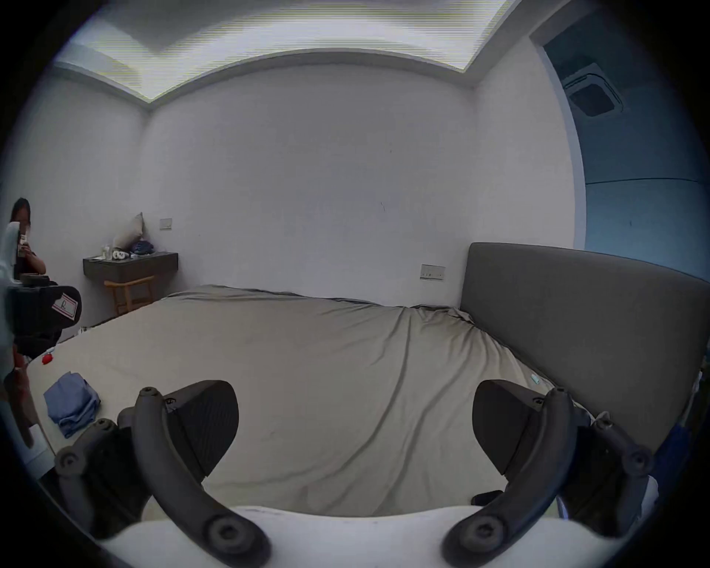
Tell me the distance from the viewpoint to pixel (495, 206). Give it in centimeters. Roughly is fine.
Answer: 110 cm
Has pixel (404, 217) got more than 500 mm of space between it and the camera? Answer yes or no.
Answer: Yes
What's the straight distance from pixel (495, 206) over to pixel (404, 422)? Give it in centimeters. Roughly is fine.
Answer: 133 cm
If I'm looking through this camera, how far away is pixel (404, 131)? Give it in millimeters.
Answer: 1192 mm
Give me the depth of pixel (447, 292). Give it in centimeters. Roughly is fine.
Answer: 143 cm
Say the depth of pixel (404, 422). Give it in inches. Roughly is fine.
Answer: 17 in
